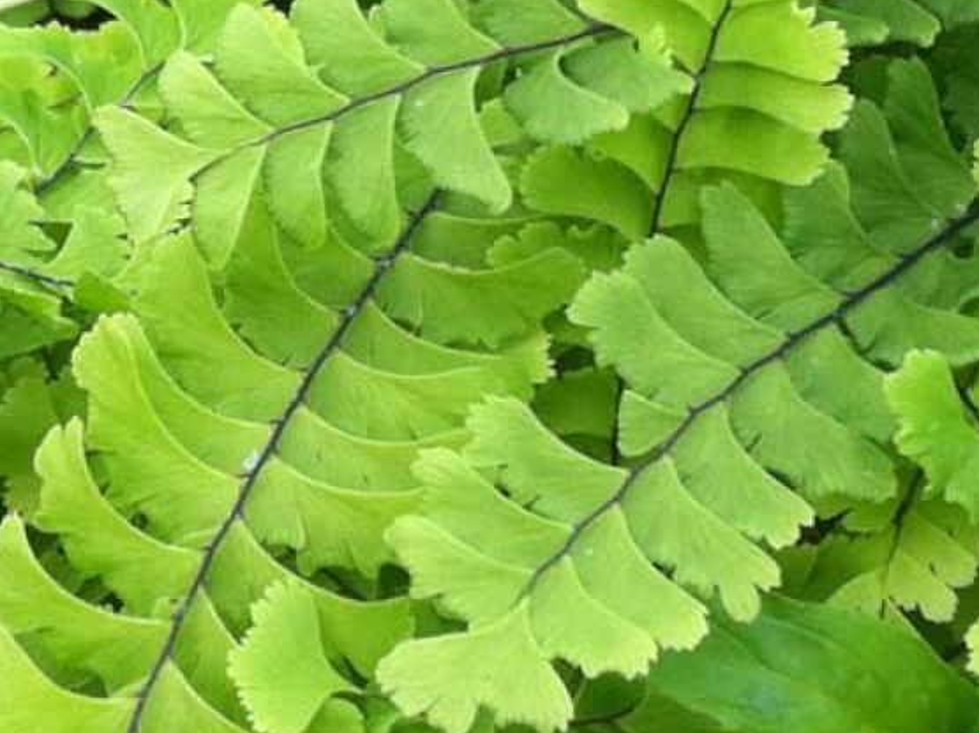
### Is the breadth of the green leaflet at (681, 490) smaller than 0.8 inches? Yes or no?
No

### depth of the dark wiry stem at (752, 372)
A rough figure will do.
10 inches

